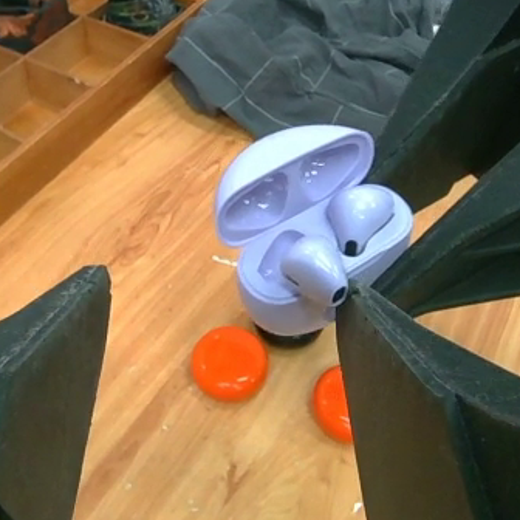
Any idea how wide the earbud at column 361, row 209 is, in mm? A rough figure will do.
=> 18 millimetres.
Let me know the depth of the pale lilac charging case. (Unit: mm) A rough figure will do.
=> 152 millimetres.
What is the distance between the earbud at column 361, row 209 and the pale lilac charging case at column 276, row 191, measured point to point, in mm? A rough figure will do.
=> 21 millimetres.
